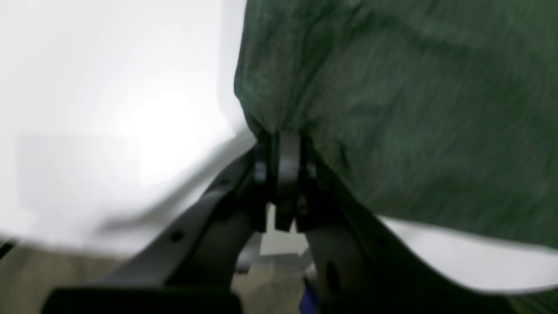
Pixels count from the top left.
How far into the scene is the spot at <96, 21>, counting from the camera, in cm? About 10.3 cm.
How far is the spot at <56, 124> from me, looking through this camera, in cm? About 10.9 cm.
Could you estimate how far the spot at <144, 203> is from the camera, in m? About 0.125 m.
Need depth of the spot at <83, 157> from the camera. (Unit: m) About 0.115 m.
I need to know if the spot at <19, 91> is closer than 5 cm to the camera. No.
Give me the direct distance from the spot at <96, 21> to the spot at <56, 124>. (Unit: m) About 0.051 m.
